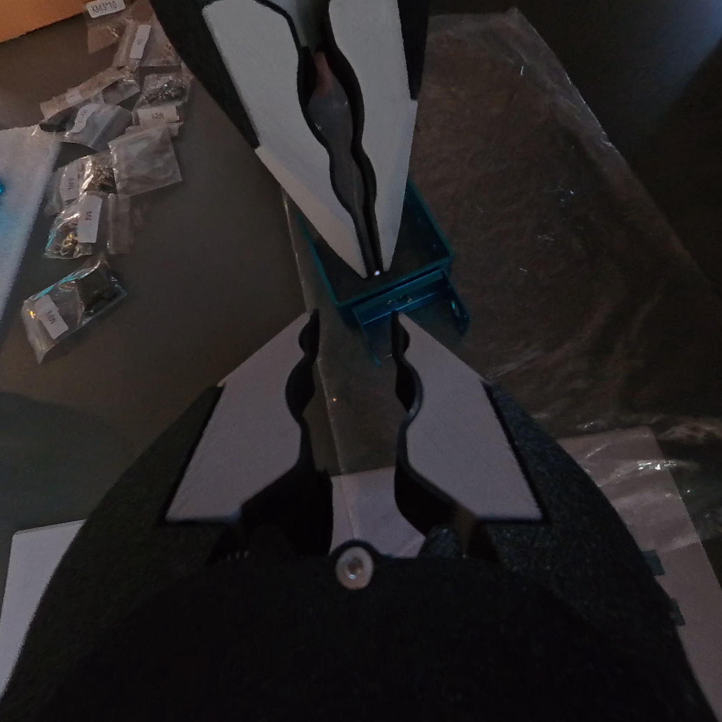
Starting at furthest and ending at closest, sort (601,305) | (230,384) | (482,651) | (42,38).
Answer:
(42,38) > (601,305) > (230,384) > (482,651)

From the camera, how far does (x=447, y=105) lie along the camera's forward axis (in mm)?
197

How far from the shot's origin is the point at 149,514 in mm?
63

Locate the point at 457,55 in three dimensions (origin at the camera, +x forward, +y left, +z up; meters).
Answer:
(0.207, -0.061, 0.194)

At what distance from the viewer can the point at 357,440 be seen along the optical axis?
0.505 feet

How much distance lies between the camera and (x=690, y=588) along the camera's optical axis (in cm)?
12.3

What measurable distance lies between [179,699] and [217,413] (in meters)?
0.053

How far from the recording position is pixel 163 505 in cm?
6.5

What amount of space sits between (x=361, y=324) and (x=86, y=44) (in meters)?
0.363

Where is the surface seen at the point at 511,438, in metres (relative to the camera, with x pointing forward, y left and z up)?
(0.079, -0.035, -0.017)

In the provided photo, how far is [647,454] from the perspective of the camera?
13.5cm

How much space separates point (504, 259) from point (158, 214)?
207mm

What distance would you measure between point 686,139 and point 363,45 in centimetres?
17.3

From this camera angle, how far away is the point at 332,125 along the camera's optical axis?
206 millimetres

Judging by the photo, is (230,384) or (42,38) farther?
(42,38)

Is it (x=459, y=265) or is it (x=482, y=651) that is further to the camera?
(x=459, y=265)

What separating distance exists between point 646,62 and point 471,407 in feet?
0.796

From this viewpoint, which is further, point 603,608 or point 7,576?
point 7,576

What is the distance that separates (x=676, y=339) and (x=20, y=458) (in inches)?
12.43

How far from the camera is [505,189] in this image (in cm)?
17.6

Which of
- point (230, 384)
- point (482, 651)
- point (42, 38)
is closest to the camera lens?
point (482, 651)

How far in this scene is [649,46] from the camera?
18.7 centimetres

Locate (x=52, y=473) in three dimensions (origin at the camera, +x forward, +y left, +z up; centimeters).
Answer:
(17.2, 15.4, -5.5)
